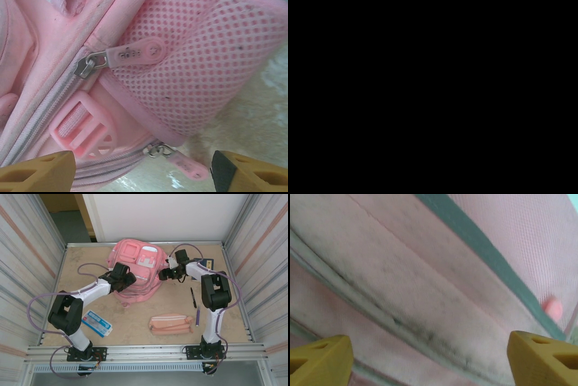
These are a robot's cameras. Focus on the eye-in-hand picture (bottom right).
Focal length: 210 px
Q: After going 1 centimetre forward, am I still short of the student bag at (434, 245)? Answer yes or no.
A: yes
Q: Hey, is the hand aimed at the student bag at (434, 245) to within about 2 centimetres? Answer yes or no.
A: no
